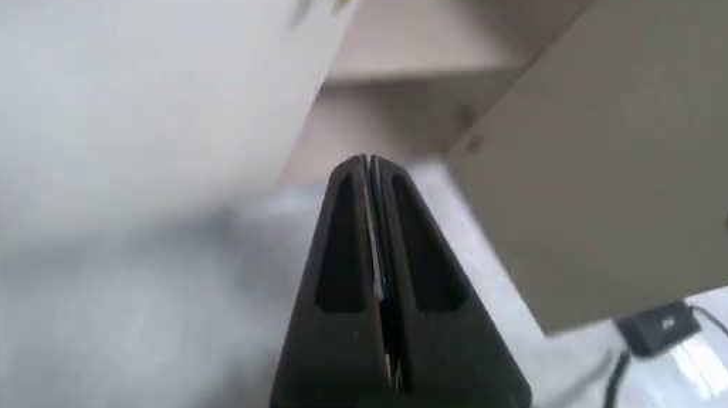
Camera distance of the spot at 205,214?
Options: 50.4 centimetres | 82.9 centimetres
82.9 centimetres
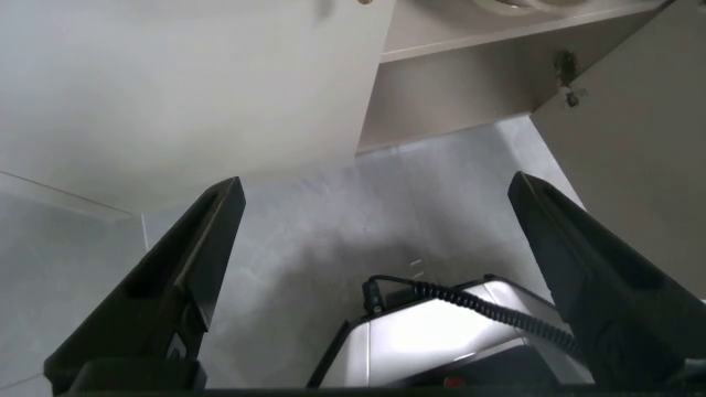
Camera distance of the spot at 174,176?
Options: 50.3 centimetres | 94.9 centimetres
50.3 centimetres
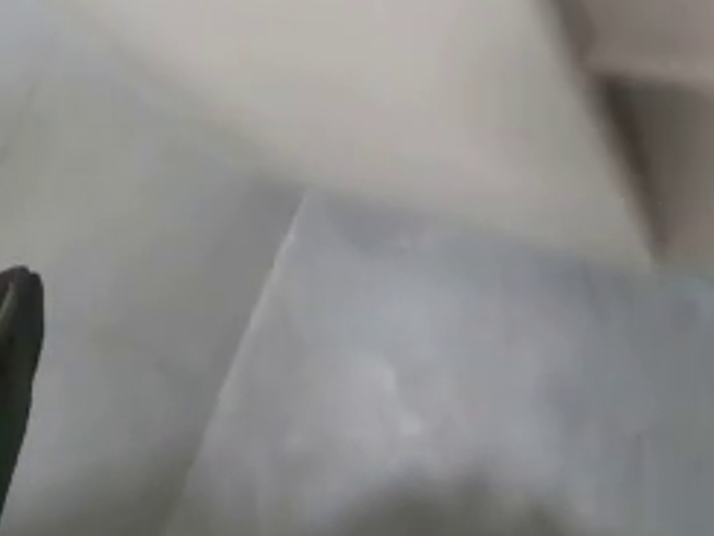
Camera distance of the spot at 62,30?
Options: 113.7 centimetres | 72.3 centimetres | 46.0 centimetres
72.3 centimetres
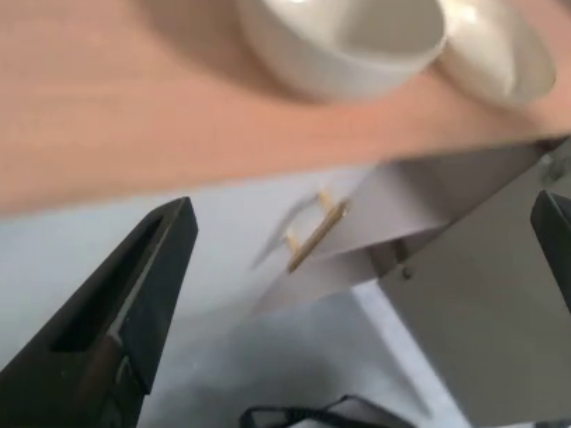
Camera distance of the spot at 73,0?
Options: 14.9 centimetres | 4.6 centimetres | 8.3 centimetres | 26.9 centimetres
26.9 centimetres
